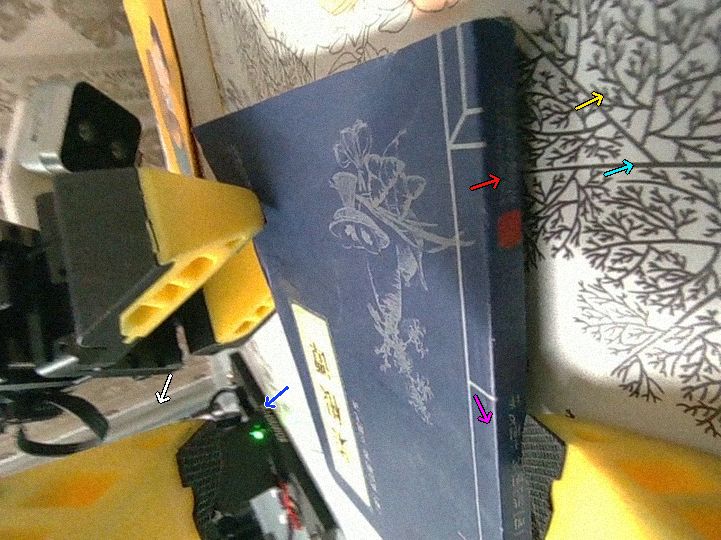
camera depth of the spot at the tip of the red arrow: 75 millimeters
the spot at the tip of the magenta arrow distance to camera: 93 millimeters
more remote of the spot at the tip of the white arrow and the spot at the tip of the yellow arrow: the spot at the tip of the white arrow
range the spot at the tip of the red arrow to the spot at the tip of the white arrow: 773 millimeters
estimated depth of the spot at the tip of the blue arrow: 390 millimeters
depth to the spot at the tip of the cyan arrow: 68 millimeters
